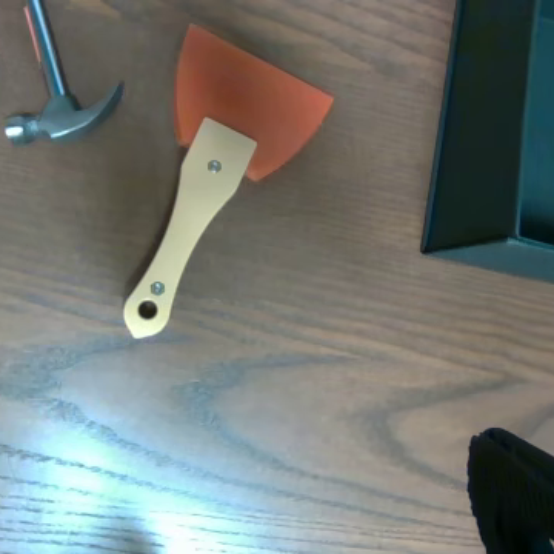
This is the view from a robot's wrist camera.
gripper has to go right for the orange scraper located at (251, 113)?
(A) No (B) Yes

B

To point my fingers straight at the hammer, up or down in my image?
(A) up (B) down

A

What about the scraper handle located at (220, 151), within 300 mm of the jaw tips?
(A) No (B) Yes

B

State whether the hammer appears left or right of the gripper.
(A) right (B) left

B

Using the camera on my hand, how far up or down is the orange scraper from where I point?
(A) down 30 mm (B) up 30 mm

B

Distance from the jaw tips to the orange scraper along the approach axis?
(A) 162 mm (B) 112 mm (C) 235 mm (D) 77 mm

C

